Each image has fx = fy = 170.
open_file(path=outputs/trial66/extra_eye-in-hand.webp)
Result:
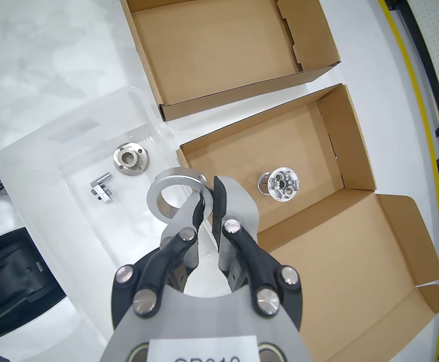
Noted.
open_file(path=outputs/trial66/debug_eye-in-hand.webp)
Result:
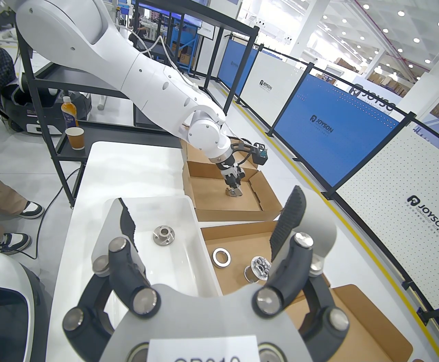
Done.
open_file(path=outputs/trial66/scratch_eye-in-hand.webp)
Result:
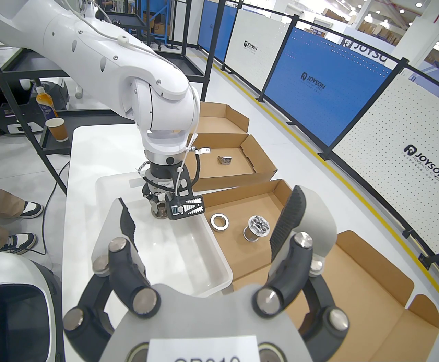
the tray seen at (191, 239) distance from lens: 391 mm.
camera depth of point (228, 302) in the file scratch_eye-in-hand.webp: 57 mm.
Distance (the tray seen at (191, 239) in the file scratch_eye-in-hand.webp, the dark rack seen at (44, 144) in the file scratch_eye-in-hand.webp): 733 mm.
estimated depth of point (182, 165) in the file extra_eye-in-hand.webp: 233 mm.
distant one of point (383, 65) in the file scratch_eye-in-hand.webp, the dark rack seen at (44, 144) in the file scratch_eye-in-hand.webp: Point (383, 65) in the file scratch_eye-in-hand.webp.
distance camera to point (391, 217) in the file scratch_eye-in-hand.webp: 946 mm.
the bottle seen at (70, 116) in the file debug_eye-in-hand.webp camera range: 619 mm.
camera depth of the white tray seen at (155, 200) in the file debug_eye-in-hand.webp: 400 mm.
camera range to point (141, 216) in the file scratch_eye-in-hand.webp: 400 mm.
